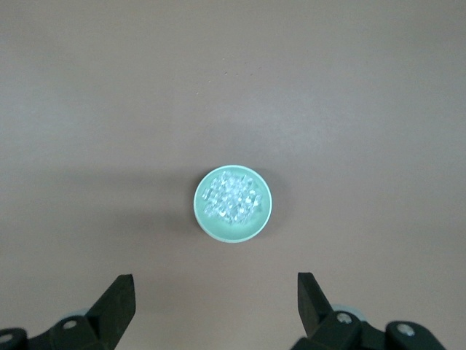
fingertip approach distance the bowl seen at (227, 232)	341 millimetres.
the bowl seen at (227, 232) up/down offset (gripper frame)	The gripper should go 83 millimetres down.
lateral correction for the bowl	Right 1 millimetre.
